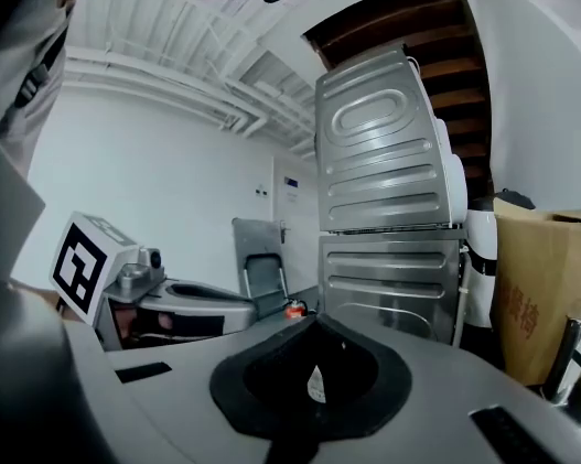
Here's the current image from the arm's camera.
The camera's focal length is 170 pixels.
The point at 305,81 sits 1.3 metres from the camera.
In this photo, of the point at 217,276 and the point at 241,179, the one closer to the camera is the point at 217,276.
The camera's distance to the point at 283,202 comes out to 2.4 metres.
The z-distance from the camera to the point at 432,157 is 0.4 metres.
